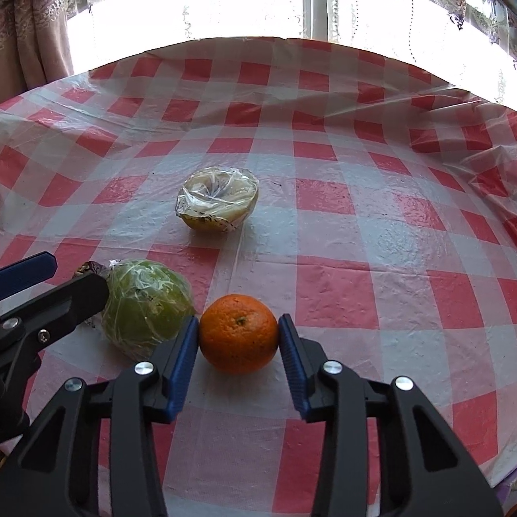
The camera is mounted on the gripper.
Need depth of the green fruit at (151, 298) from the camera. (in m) Looks like 0.121 m.
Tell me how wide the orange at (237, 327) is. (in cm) My estimate is 3.7 cm.
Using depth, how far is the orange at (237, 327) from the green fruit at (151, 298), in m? Close to 0.048 m.
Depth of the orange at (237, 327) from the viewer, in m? That's 0.108 m.
